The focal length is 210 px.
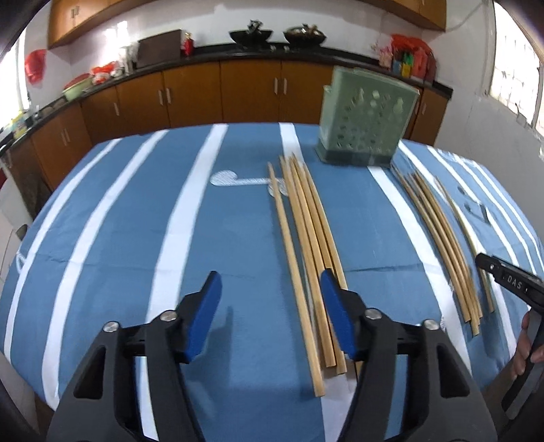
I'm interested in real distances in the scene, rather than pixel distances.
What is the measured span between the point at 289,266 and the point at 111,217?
0.721ft

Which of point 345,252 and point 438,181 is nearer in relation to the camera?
point 345,252

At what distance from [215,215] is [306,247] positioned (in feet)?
0.323

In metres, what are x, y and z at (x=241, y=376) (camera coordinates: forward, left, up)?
(0.113, 0.020, -0.105)

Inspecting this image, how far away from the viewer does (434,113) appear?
49.75 inches

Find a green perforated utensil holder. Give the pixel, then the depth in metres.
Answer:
(364, 119), 0.244 metres

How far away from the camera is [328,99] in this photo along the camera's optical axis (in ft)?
0.810

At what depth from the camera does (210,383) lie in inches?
4.20

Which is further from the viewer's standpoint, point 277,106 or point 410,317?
point 277,106

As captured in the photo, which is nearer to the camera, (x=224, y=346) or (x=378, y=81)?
(x=224, y=346)

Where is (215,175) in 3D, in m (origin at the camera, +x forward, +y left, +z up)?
(0.265, 0.074, 0.059)

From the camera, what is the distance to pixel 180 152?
31.0 centimetres

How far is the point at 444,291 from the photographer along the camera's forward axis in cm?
15.3

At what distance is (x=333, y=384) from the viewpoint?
0.355ft

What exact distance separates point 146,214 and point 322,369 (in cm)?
23.2

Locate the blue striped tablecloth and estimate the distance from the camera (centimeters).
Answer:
(119, 238), 18.6 centimeters

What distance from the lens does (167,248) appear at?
7.21 inches

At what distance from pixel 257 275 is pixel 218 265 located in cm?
3.5

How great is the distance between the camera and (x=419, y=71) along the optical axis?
114.4 centimetres
